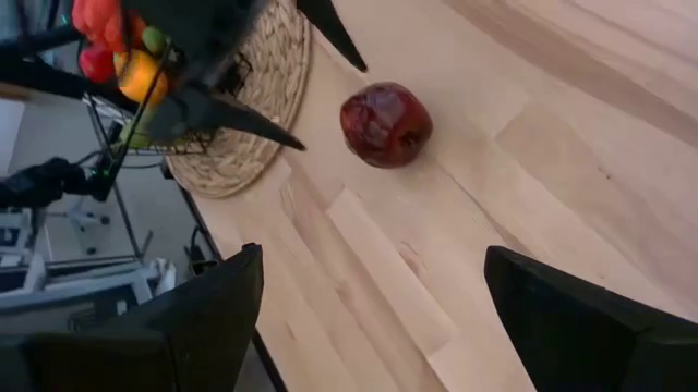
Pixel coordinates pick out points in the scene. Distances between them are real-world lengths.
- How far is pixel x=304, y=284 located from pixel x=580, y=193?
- About 30.6 cm.
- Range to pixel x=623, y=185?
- About 25.4 cm.
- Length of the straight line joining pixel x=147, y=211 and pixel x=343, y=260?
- About 260.1 cm.
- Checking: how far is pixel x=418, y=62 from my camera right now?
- About 35.7 cm.
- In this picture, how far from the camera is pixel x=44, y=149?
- About 337.2 cm.
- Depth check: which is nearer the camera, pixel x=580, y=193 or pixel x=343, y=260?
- Pixel x=580, y=193.
